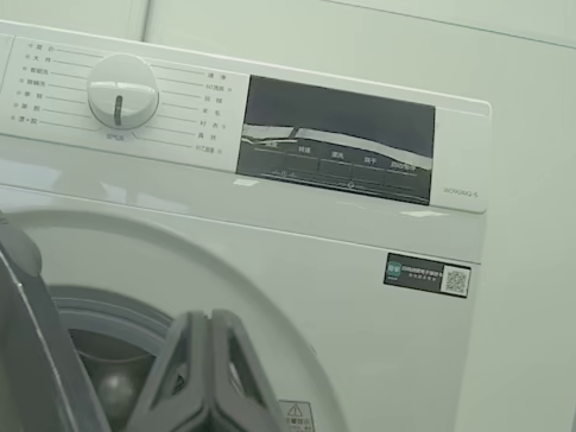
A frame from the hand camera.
point [177, 72] camera range: 46 cm
point [324, 362] distance from lens: 45 cm
proximity winner point [500, 423] vs point [54, 185]: Point [54, 185]
measured depth of point [412, 218]: 47 cm
which nearer point [112, 221] or point [567, 72]: Point [112, 221]
distance between point [177, 72] and point [500, 423]: 102 cm
